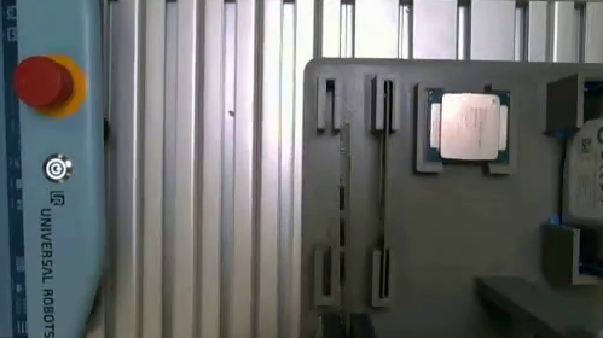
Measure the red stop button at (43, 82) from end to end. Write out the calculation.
Physical span ≈ 2.8 cm
Edges: (43, 57), (43, 108)
Apparent span = 108 - 57 = 51 px
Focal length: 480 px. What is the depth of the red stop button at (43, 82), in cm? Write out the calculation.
Distance = focal length * physical span / apparent span = 480 * 2.8 / 51 = 26.4 cm
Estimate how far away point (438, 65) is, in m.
0.314
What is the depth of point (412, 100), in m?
0.313
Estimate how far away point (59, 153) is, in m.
0.282
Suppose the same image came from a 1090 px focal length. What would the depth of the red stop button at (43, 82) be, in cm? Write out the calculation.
Distance = focal length * physical span / apparent span = 1090 * 2.8 / 51 = 59.8 cm
